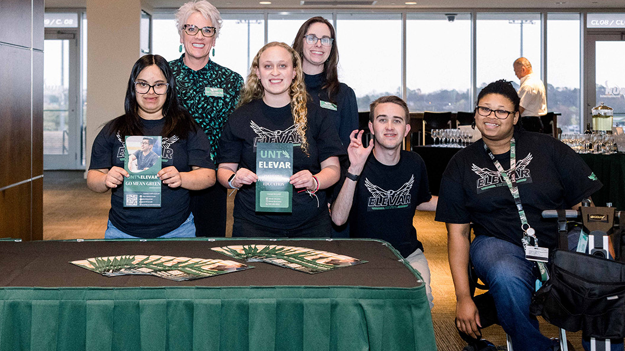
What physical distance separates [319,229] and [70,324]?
123 centimetres

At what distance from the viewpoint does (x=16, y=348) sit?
1710mm

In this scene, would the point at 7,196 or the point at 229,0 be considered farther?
the point at 229,0

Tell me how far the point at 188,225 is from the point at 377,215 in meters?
0.75

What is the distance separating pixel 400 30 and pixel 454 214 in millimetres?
10658

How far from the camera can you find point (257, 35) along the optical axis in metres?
13.2

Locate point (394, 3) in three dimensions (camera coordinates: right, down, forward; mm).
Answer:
(1359, -2875, 12309)

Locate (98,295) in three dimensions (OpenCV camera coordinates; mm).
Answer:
(-524, 295, 1717)

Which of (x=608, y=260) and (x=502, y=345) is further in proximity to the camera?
(x=502, y=345)

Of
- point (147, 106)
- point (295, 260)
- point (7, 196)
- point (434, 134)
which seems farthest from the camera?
point (434, 134)

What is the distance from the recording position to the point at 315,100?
2.97 meters

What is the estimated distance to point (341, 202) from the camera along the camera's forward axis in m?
2.86

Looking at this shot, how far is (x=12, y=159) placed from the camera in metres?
3.20

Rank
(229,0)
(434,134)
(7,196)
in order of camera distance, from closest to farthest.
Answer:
(7,196) < (434,134) < (229,0)

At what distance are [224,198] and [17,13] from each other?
1286 millimetres

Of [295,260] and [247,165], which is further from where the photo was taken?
[247,165]

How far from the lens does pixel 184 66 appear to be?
310 centimetres

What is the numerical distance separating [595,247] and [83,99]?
12.5 m

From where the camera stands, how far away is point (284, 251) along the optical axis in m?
2.22

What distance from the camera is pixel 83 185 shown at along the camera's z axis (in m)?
11.0

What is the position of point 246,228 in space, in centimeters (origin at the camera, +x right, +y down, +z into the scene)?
(-25, 20, 271)

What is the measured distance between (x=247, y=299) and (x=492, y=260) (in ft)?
4.00

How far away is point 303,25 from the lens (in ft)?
10.3
